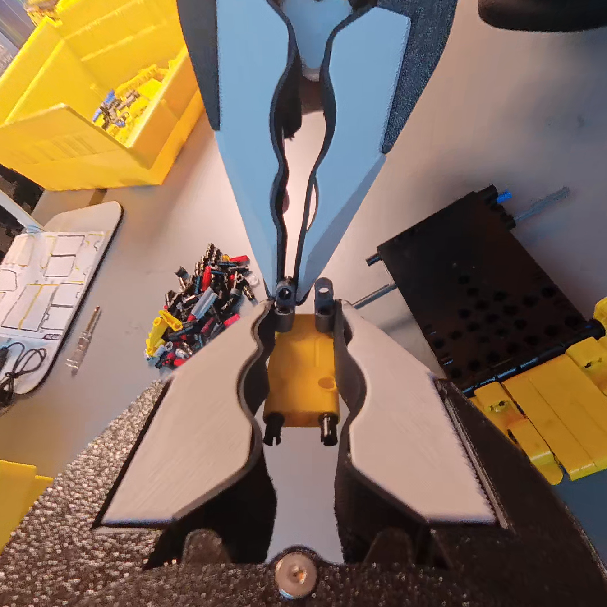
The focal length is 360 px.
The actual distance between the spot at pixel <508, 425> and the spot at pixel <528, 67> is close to 9.3 inches.
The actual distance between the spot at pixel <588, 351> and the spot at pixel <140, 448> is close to 5.8 inches.
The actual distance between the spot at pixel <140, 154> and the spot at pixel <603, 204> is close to 14.2 inches.
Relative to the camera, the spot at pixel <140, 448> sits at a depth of 2.9 inches.
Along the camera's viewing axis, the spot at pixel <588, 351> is 5.1 inches out.
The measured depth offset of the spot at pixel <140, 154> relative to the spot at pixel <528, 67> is 4.5 inches.
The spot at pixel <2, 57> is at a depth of 20.3 inches.
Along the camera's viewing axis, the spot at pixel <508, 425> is 5.1 inches out.
